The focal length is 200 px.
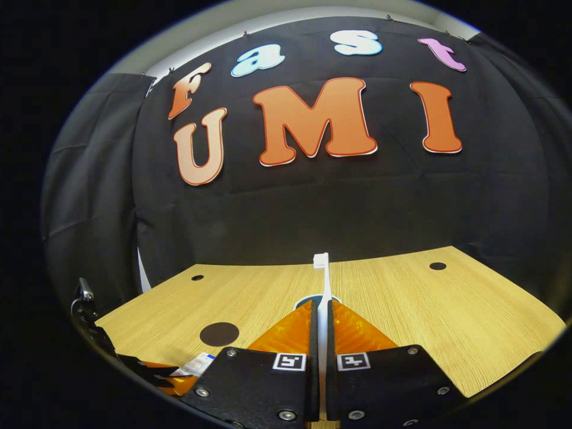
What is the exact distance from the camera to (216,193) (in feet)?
2.092

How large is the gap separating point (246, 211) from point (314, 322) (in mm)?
549

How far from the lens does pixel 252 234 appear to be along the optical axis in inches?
25.34

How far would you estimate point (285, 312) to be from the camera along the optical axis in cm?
37.1

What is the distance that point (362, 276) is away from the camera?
0.459 meters

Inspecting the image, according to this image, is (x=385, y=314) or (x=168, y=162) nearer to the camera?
(x=385, y=314)

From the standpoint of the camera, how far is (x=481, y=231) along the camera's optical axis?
0.400 metres

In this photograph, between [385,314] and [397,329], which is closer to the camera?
[397,329]

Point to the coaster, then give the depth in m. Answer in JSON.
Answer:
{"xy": [218, 333], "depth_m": 0.308}

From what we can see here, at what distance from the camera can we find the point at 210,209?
665 mm

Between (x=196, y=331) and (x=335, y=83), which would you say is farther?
(x=335, y=83)

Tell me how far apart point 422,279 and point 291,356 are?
455mm

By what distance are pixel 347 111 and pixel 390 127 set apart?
0.134 m

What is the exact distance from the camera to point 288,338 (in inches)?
3.38

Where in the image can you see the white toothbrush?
[327, 285]

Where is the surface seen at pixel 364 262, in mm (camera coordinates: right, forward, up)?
(241, 540, -171)

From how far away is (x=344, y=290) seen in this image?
0.414 m

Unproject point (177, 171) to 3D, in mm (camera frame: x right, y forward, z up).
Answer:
(-440, 654, 191)

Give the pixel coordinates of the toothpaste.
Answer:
[196,364]

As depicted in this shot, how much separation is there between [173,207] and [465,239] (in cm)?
112.2
